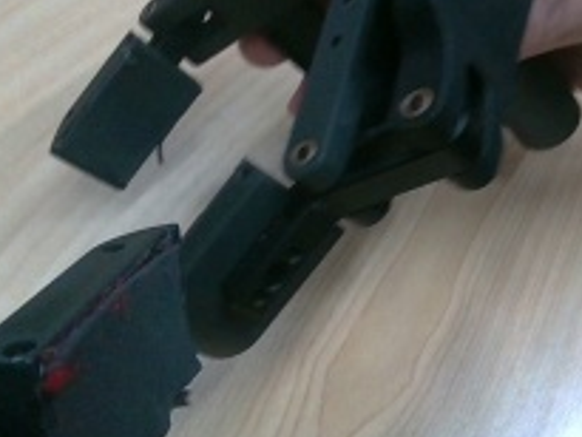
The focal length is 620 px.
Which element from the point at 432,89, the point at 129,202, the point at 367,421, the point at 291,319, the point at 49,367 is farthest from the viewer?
the point at 129,202

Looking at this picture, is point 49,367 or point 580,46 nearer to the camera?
point 49,367

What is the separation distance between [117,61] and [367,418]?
119 millimetres

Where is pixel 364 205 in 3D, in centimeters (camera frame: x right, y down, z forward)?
(1.4, -0.2, 11.0)

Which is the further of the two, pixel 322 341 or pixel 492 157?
pixel 322 341

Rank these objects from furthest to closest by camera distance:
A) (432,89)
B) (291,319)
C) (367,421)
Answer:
1. (291,319)
2. (367,421)
3. (432,89)

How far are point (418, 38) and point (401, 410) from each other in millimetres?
105

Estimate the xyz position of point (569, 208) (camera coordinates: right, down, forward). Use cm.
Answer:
(10.4, -0.4, 21.8)

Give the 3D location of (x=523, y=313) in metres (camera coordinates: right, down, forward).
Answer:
(0.074, 0.030, 0.188)

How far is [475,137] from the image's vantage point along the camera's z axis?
3.99 inches

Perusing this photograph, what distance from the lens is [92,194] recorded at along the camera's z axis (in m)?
0.214

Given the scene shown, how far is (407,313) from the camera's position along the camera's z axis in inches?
7.36

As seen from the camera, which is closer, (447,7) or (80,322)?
(80,322)

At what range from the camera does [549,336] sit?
0.600 feet

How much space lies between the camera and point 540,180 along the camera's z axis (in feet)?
0.743

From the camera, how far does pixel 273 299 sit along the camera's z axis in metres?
0.121

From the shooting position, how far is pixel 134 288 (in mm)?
82

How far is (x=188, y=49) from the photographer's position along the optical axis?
0.605 feet

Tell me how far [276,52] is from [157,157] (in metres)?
0.065

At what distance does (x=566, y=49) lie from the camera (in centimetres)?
17.4

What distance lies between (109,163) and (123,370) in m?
0.120

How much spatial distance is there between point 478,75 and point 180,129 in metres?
0.148

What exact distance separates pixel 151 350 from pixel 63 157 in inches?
4.45
